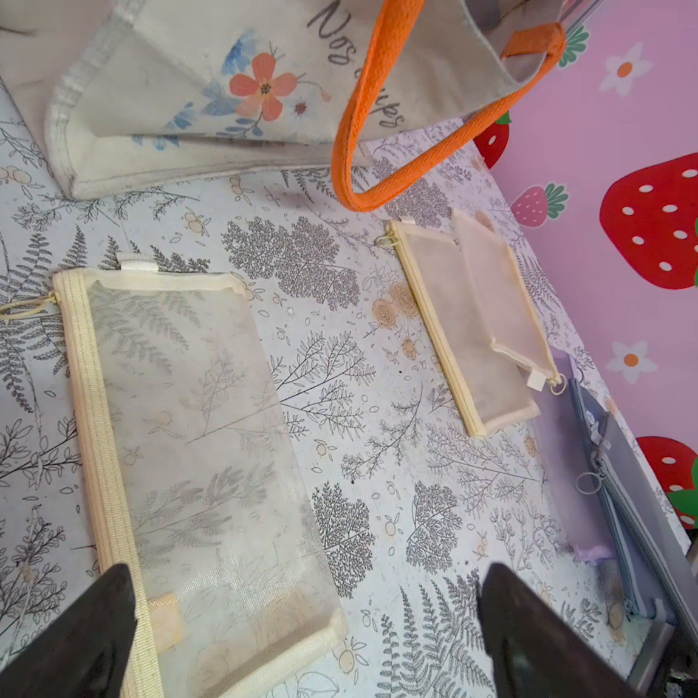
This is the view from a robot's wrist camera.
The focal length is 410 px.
For a grab at the centre of this view, which way would the grab be too far relative to the cream pouch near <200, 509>, right or left? Right.
If a strip of tape covers one side edge of the picture far enough to hide the cream pouch but not the orange handle, which edge is it on: left or right? Left.
Compared with the spot now at the image centre, does the canvas bag near <172, 73> slip out of the picture earlier or later when the camera turns left? Later.
If I widen the canvas only on the side where the orange handle lies relative to the gripper, do I extend the left or right edge? Right.
Trimming the picture strip by strip from its bottom, does the orange handle survive longer than the cream pouch? Yes.
